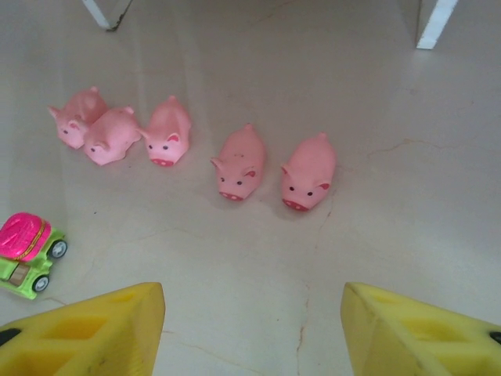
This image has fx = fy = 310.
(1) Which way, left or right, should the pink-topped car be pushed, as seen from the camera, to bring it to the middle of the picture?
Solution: right
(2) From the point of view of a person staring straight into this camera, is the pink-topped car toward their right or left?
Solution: right
